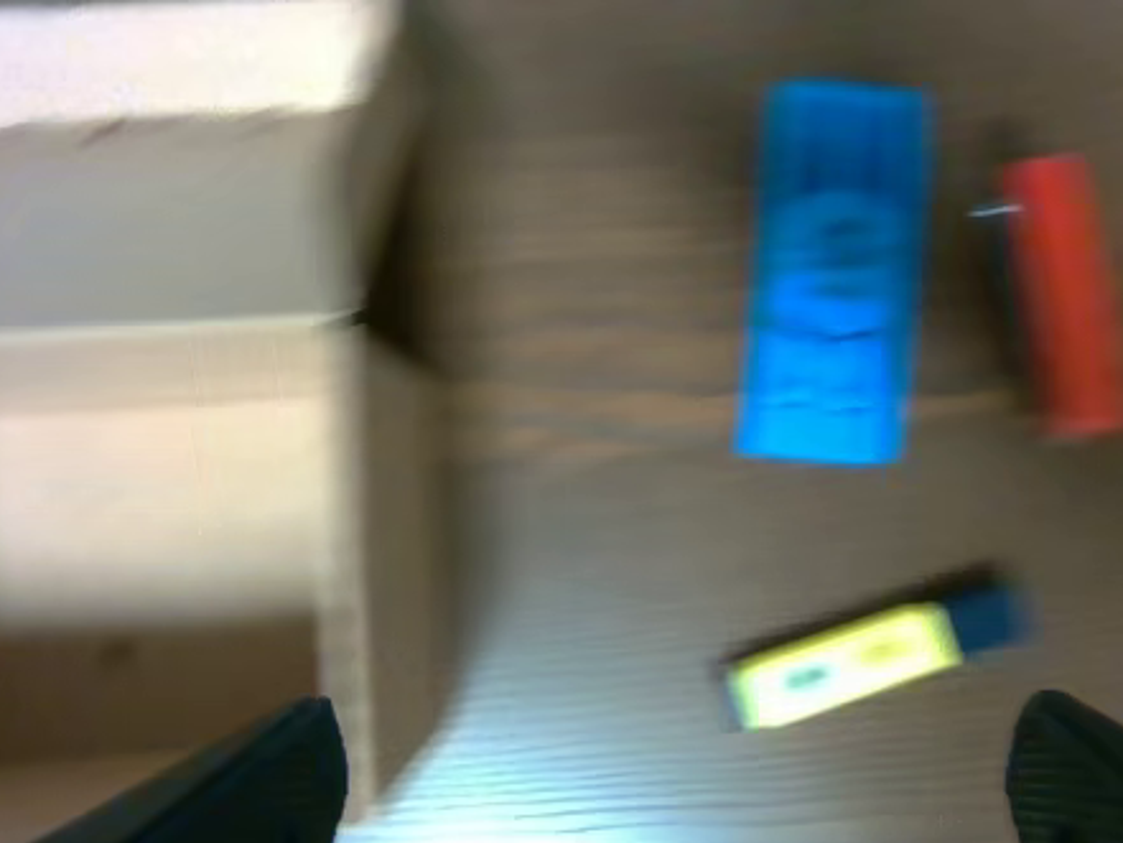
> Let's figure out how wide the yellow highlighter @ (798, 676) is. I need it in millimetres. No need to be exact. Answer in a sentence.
It's about 28 mm across.
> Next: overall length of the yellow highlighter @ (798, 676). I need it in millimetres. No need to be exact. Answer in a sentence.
It's 111 mm long.
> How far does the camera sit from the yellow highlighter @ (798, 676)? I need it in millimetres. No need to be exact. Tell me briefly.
Depth: 303 mm.
